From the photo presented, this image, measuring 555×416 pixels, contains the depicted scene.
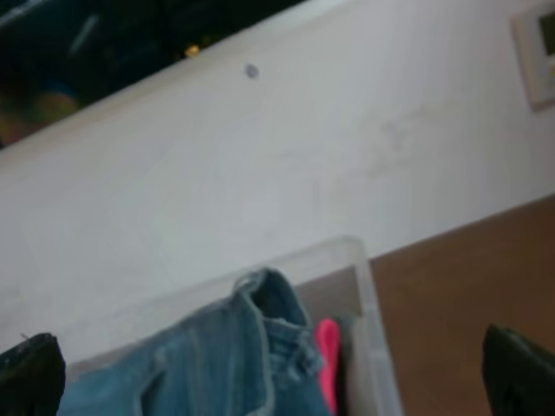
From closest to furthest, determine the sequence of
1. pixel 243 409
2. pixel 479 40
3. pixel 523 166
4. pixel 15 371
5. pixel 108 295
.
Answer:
1. pixel 15 371
2. pixel 243 409
3. pixel 479 40
4. pixel 523 166
5. pixel 108 295

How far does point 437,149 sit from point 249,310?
1.303ft

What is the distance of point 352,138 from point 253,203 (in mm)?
178

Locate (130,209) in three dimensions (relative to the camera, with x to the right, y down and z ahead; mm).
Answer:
(-237, 3, 643)

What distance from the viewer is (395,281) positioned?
0.562m

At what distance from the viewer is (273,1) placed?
0.574 m

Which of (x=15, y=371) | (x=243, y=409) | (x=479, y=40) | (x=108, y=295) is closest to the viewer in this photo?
(x=15, y=371)

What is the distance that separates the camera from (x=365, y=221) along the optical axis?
635 mm

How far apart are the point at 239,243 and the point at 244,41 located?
0.998ft

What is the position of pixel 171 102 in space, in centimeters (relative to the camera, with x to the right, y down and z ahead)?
(-15.9, -15.7, 59.5)

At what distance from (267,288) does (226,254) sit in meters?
0.283

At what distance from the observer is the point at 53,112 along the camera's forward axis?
2.063 feet

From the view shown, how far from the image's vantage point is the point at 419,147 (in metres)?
0.601

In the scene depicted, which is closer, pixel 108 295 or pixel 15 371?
pixel 15 371

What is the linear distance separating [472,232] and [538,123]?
176mm

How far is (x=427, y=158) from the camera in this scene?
0.605 metres

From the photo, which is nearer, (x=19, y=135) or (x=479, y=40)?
(x=479, y=40)

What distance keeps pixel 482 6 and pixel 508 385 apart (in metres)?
0.594

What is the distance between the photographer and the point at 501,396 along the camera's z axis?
0.290 ft

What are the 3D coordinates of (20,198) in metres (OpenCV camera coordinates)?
(-0.423, -0.015, 0.644)

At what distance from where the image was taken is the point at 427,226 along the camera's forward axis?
634mm

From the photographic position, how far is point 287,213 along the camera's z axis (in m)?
0.637

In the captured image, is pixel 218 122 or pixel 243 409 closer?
pixel 243 409
